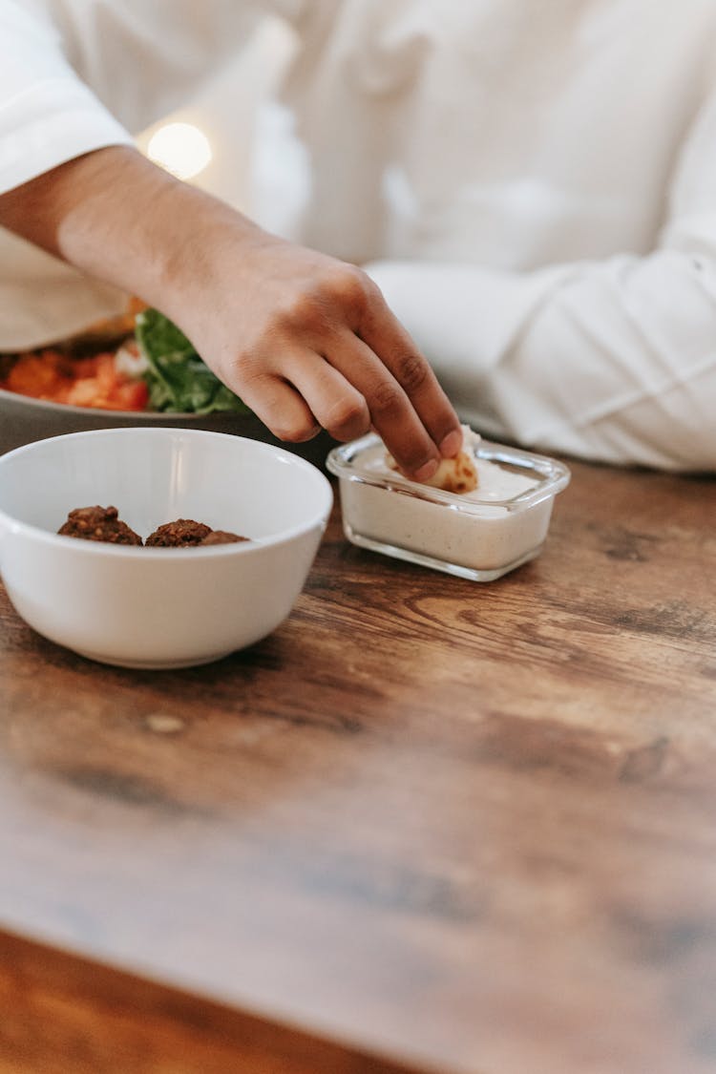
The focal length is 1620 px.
What does the piece of bread dipped in sauce at pixel (453, 467) measure across?
Options: 41 mm | 75 mm
-> 41 mm
How much distance separates the camera from the square glass dish at pixel (449, 515)?
Options: 789 mm | 1370 mm | 2378 mm | 4127 mm
-> 789 mm
What would the square glass dish at pixel (449, 515) measure tip to tip?
Options: 434 mm | 167 mm | 104 mm | 269 mm
-> 104 mm
